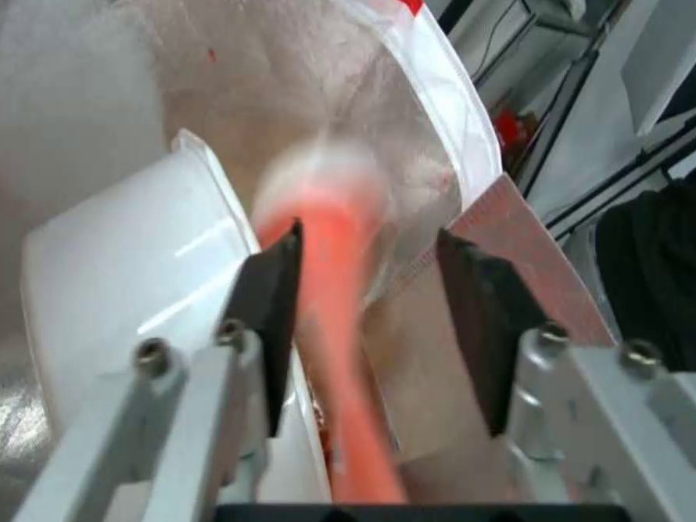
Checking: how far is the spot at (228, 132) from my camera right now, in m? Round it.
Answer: 0.29 m
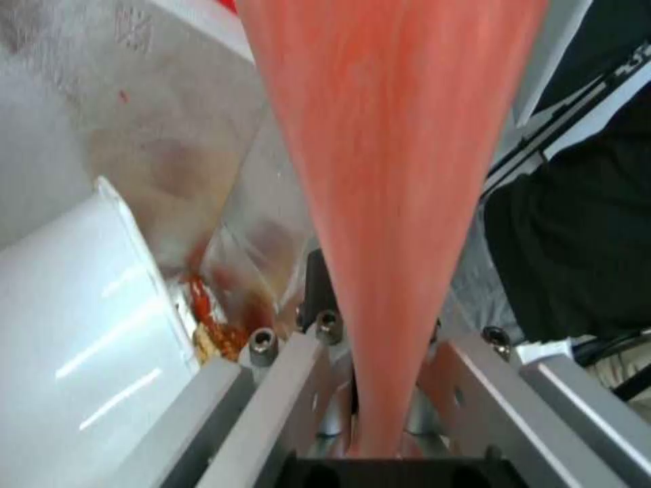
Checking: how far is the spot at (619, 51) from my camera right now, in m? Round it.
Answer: 1.18 m
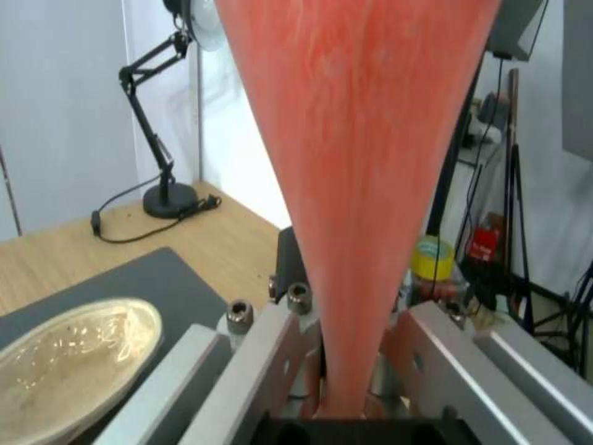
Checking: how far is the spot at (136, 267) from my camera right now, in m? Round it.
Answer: 0.57 m
